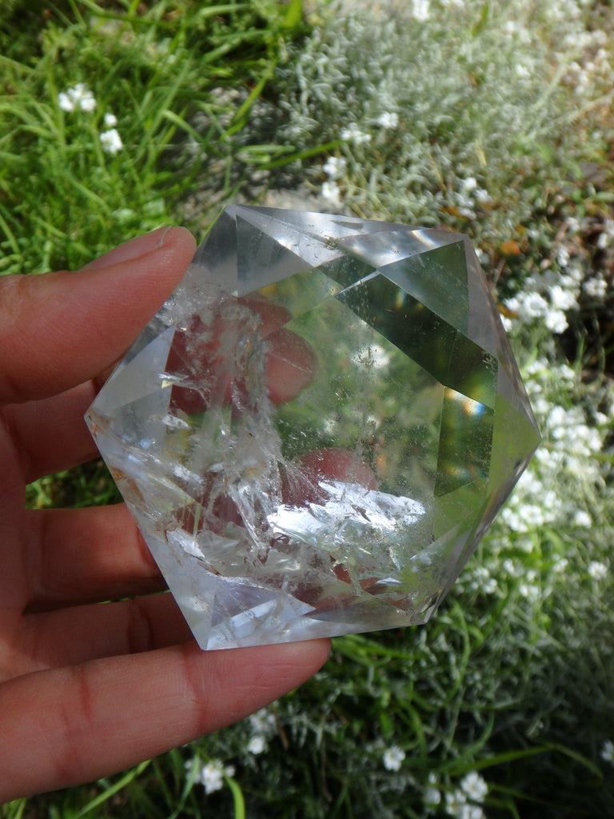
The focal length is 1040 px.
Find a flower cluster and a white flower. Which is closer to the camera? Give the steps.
Flower cluster: at (89, 105), depth ~ 38.3 cm
White flower: at (209, 774), depth ~ 33.0 cm
Comparison: 33.0 < 38.3
Closer to the camera: white flower
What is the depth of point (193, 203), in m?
0.419
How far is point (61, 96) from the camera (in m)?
0.385
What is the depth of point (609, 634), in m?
0.360
